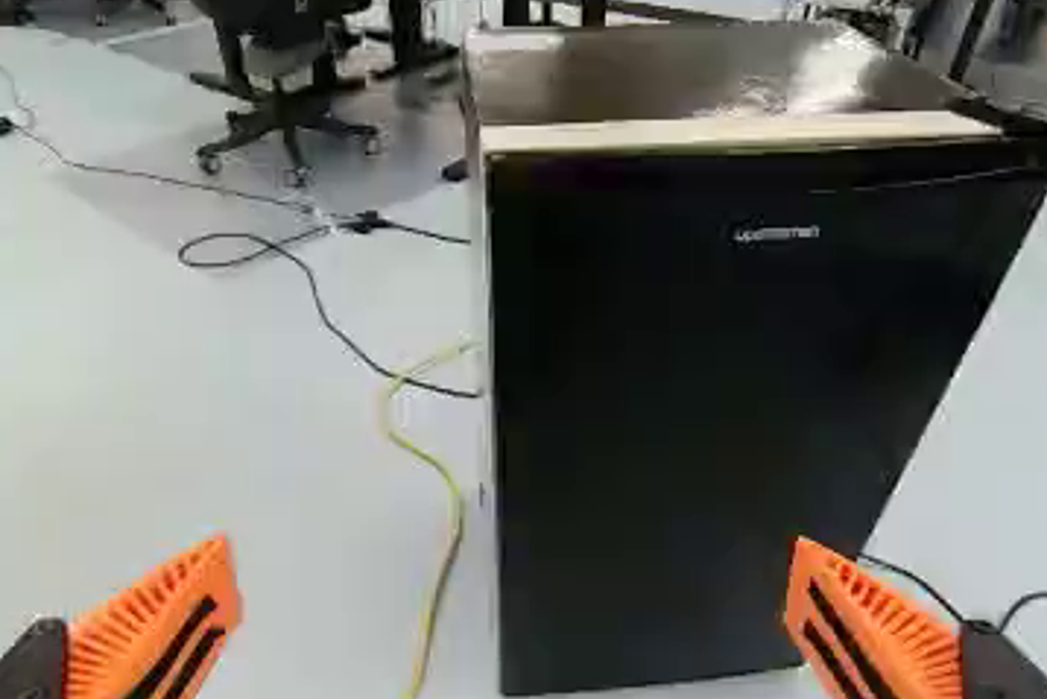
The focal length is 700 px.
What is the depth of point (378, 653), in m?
1.062
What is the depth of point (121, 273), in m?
1.955
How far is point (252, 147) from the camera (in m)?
2.673
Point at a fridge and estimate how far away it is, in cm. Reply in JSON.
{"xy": [717, 405], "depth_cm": 68.7}
